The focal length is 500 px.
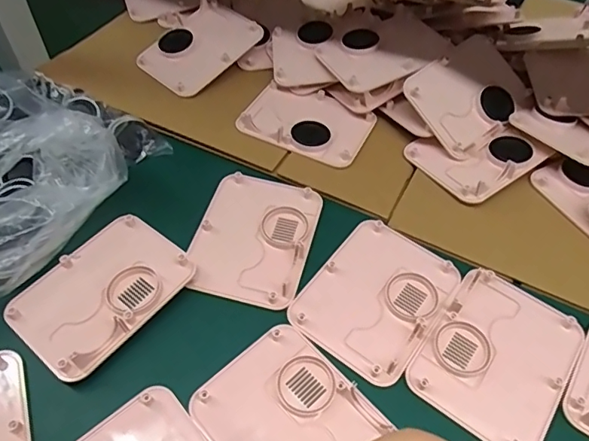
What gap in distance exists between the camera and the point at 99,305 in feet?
1.257

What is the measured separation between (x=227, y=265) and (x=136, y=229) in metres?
0.082

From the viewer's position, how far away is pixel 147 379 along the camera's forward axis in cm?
35.2

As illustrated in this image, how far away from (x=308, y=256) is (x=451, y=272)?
11.9 cm

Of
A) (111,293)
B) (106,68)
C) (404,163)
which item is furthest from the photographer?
(106,68)

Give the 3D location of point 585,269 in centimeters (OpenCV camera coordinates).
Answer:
(24.4, 4.1, 42.0)

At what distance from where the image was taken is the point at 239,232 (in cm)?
43.7

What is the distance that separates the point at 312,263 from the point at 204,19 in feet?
1.118

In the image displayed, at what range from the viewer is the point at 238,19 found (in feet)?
1.904

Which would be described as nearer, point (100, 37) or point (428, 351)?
point (428, 351)

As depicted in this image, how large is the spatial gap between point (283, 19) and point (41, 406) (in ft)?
1.533

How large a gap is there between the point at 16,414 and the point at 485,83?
492 mm

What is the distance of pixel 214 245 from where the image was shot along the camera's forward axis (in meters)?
0.427

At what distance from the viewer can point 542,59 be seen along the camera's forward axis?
535 mm

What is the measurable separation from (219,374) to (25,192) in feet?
0.719

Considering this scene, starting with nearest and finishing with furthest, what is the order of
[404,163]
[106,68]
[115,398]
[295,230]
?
[115,398]
[295,230]
[404,163]
[106,68]

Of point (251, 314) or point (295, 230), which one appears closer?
point (251, 314)

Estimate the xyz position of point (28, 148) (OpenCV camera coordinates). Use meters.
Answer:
(-0.215, -0.058, 0.405)

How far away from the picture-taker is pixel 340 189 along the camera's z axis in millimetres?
465

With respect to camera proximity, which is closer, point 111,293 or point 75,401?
point 75,401

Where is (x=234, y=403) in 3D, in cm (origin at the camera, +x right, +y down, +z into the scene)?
(-4.2, 12.8, 35.0)

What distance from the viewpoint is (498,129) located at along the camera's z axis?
1.622 ft

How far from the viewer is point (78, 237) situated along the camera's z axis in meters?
0.416
